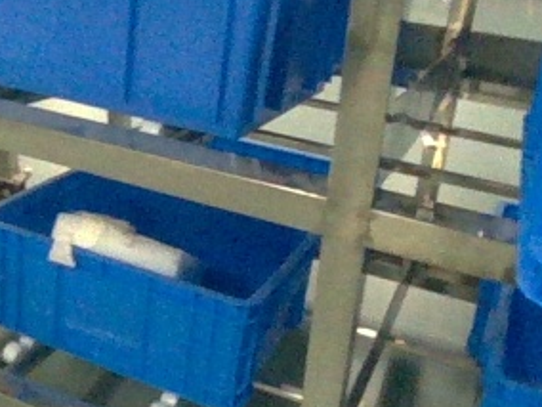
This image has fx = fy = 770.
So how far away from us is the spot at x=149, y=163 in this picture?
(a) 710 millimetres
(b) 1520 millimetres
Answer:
a
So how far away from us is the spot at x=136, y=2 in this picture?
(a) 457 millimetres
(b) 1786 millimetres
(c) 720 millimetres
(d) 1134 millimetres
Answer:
c
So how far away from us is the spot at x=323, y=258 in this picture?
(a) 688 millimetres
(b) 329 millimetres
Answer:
a
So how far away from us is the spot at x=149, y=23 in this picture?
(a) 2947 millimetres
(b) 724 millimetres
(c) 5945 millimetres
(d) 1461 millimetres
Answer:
b
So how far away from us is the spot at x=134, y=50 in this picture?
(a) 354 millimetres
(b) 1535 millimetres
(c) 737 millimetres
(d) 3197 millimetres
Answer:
c
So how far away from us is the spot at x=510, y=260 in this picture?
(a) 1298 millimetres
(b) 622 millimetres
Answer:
b
